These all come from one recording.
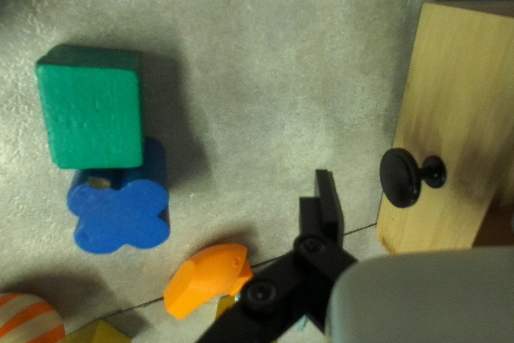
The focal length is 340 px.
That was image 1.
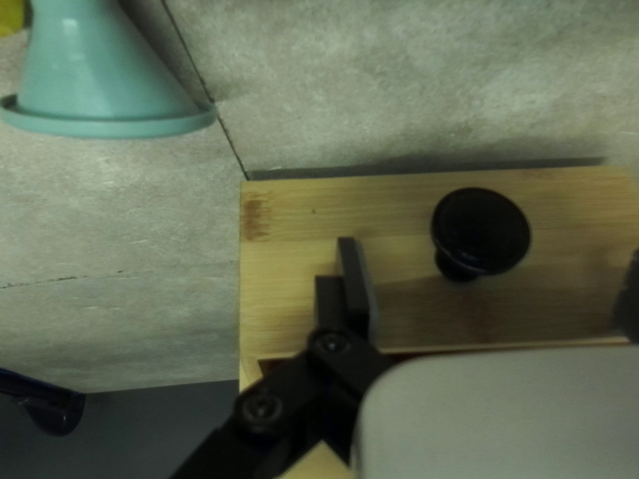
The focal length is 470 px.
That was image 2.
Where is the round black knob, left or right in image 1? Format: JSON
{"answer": "right"}
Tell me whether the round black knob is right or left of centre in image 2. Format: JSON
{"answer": "right"}
